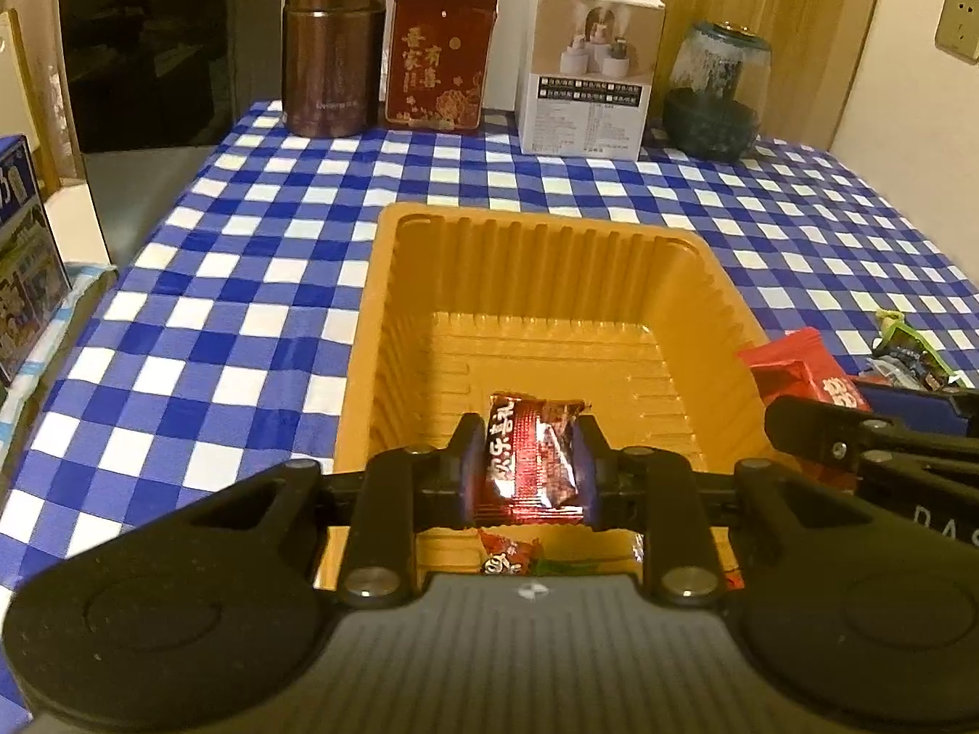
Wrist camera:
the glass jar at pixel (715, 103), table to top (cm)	15.8
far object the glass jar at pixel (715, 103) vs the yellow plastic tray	glass jar
